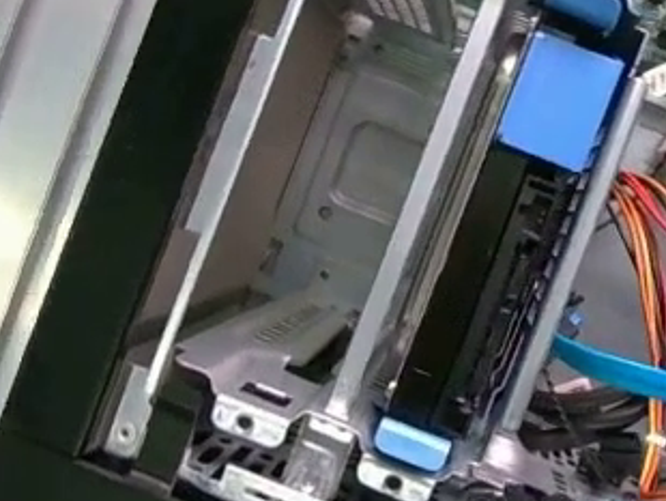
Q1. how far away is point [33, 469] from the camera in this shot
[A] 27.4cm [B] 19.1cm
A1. [B] 19.1cm

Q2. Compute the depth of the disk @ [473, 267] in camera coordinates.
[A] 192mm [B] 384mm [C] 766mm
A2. [A] 192mm

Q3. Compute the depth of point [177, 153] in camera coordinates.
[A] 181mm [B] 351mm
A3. [A] 181mm

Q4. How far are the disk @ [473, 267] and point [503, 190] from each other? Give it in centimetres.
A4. 1.9cm

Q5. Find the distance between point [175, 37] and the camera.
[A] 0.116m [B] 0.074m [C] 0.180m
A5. [C] 0.180m

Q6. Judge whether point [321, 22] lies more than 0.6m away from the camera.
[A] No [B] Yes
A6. [A] No

